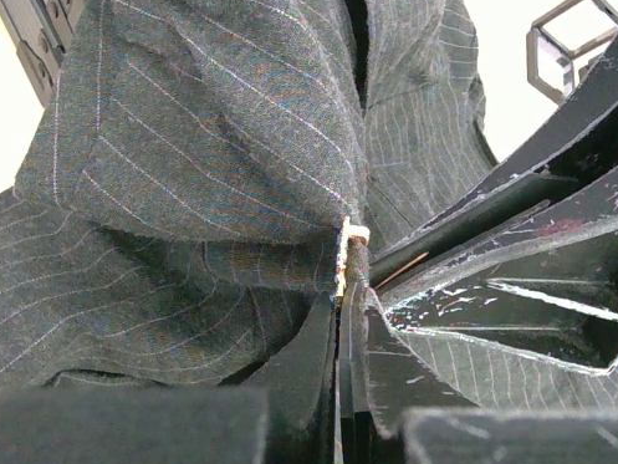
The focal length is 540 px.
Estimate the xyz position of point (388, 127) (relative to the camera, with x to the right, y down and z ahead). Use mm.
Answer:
(51, -67, 342)

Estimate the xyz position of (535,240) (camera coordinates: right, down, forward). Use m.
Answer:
(0.062, 0.002, 0.144)

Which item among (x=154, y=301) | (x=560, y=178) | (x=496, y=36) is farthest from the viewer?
(x=496, y=36)

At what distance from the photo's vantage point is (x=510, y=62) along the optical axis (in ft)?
1.694

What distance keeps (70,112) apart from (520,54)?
1.575 ft

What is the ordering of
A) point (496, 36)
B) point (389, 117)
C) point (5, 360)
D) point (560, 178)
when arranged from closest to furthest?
point (560, 178)
point (5, 360)
point (389, 117)
point (496, 36)

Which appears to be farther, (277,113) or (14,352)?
(14,352)

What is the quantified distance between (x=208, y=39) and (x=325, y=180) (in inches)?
2.23

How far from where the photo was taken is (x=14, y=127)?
0.840ft

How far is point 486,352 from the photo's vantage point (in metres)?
0.336

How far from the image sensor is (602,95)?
153 mm

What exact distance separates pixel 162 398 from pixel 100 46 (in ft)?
0.563

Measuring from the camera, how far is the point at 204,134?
0.173 m

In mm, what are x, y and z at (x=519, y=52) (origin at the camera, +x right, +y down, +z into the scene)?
(214, -182, 530)

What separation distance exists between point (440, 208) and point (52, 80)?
24.1 centimetres

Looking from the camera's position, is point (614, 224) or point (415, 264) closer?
point (614, 224)

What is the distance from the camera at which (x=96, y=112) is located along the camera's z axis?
6.97 inches

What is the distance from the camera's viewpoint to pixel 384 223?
1.015 ft

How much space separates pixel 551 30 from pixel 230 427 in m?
0.643

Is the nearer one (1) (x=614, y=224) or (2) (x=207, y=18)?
(1) (x=614, y=224)

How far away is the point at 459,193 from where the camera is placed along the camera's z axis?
391mm

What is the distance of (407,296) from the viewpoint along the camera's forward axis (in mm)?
156

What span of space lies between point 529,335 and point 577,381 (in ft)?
0.809
